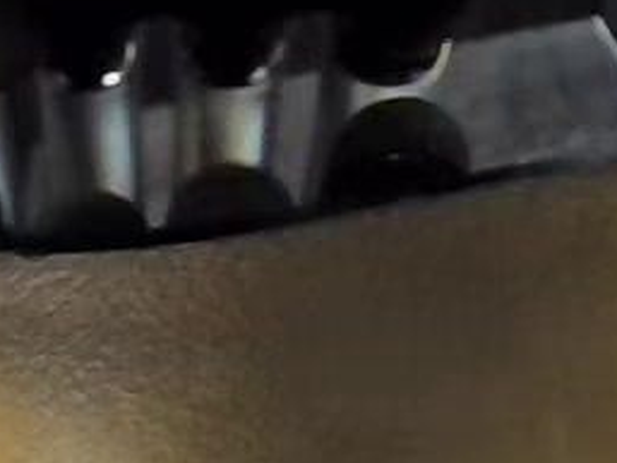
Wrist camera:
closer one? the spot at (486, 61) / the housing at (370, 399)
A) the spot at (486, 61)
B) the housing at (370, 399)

B

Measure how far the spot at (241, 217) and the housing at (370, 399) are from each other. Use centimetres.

1.8 cm

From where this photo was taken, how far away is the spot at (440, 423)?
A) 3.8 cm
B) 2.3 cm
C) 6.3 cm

C

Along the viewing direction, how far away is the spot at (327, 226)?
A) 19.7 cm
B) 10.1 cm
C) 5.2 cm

C

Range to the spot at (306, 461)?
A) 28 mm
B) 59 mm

B

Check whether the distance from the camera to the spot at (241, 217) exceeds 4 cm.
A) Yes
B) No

A

